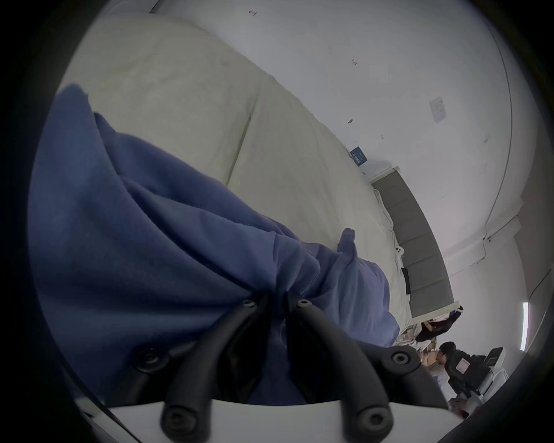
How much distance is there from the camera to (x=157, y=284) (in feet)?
0.23

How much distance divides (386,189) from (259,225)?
1.39m

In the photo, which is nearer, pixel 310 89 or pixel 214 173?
pixel 214 173

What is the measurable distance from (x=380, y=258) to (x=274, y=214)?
0.48 m

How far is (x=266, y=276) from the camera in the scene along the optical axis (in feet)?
0.36

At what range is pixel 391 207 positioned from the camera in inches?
41.12

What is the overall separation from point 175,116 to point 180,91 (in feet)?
0.18

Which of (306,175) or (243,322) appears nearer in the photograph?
(243,322)

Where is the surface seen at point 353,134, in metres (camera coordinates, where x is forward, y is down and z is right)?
(1.041, -0.661, 0.574)

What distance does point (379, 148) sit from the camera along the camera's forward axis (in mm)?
1103

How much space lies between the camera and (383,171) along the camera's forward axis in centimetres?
125.3

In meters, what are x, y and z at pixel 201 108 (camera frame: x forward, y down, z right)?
(0.142, -0.127, -0.085)

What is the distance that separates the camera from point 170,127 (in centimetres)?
10.6

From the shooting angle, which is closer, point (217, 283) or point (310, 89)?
point (217, 283)

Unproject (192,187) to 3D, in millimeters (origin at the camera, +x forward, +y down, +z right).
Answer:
(100, -24, -57)

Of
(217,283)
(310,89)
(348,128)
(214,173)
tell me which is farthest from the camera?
(348,128)

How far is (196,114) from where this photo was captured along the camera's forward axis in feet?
0.44

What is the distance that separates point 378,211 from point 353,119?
683mm

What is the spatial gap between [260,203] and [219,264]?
0.07 m

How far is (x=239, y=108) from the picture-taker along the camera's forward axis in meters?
0.20

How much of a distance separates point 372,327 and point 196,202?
236mm

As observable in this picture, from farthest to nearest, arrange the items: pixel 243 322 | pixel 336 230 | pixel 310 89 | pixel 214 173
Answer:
1. pixel 310 89
2. pixel 336 230
3. pixel 214 173
4. pixel 243 322

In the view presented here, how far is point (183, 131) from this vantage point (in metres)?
0.12
